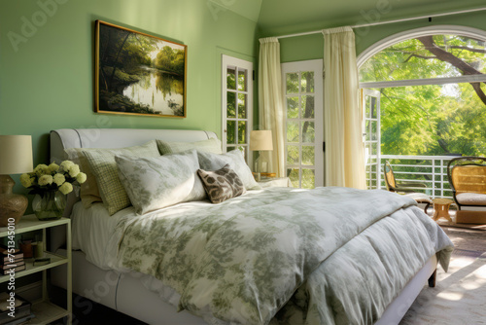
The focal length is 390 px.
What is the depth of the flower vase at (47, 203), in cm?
247.7
